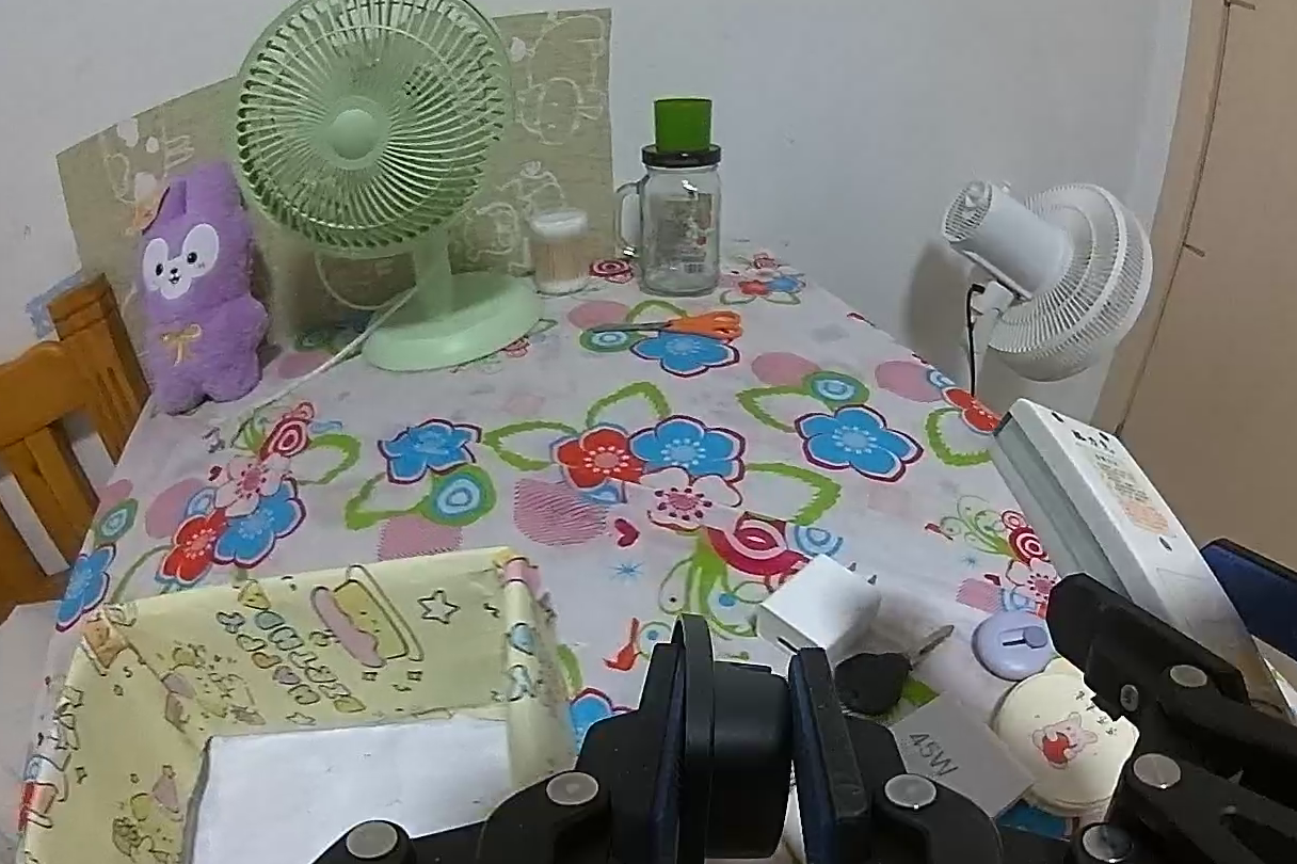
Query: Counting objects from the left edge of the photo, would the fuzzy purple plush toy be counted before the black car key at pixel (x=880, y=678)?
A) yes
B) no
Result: A
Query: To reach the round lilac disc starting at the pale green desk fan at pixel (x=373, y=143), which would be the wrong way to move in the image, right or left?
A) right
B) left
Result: B
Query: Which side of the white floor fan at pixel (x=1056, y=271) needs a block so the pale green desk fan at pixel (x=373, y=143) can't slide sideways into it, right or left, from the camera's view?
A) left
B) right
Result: A
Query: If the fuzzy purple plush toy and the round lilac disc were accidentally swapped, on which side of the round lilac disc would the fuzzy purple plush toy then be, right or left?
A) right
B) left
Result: A
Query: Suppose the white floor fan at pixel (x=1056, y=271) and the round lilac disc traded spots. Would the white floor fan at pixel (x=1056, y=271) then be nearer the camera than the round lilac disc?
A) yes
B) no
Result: A
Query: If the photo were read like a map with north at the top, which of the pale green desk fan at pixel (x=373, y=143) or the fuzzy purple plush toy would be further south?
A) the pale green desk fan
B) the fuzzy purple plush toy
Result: B
